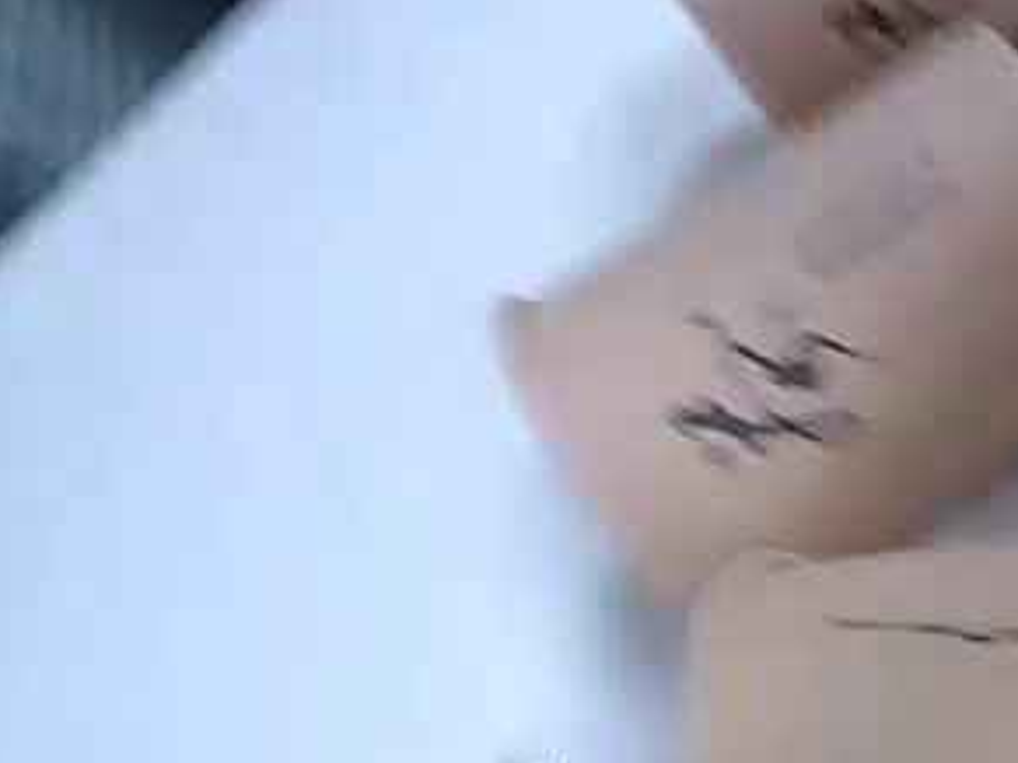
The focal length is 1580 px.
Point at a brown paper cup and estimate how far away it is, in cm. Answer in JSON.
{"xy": [820, 351], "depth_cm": 21.3}
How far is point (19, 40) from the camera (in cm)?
102.0
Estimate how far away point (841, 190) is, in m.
0.217
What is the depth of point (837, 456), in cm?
21.6
